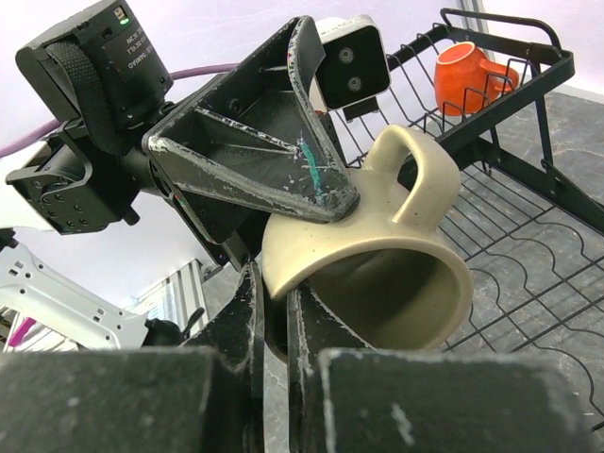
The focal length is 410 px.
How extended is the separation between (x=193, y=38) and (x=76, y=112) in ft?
1.61

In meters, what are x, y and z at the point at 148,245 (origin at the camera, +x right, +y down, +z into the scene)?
(-0.314, 0.039, 0.818)

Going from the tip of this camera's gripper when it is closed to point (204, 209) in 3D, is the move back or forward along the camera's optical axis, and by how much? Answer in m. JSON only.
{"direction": "forward", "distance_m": 0.025}

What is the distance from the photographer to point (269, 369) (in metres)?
0.08

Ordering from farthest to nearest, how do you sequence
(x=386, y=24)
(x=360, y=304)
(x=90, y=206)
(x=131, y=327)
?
(x=386, y=24), (x=131, y=327), (x=90, y=206), (x=360, y=304)

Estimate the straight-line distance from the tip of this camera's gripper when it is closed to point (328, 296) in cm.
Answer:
3.1

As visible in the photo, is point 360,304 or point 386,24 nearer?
point 360,304

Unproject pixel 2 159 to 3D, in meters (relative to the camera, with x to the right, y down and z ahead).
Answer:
(-0.230, -0.052, 0.300)

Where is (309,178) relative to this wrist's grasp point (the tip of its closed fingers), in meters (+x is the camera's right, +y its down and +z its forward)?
(0.011, -0.032, -0.020)

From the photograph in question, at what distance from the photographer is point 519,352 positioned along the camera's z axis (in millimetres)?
424

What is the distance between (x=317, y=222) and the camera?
0.12 meters

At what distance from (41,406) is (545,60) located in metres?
0.43

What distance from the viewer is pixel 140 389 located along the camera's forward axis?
0.03 meters

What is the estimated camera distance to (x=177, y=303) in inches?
31.04

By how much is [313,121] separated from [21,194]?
0.797 ft

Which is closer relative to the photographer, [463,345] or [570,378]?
[570,378]

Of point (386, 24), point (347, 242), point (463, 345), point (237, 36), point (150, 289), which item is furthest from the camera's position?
point (150, 289)

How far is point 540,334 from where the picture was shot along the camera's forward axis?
0.42 metres

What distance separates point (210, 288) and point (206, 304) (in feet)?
0.12

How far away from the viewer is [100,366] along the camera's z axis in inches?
1.29

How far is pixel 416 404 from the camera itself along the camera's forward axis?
3.2cm

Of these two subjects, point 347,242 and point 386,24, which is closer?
point 347,242

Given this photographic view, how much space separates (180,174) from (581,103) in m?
0.71

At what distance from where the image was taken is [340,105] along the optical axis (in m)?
0.26

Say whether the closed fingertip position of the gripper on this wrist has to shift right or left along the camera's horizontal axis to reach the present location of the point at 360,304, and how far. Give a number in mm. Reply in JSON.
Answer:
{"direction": "right", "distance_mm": 32}

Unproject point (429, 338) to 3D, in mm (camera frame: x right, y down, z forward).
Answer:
(44, 39, 144)

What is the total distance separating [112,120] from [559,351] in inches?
17.36
